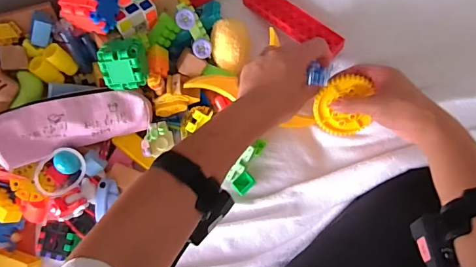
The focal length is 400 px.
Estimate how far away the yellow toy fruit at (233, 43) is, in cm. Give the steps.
Opposite edges: (234, 18), (234, 75)
True span: about 7.8 cm
Apparent span = 75 - 18 = 57 px
Distance from the camera = focal length * true span / apparent span = 400 * 7.8 / 57 = 54.7 cm
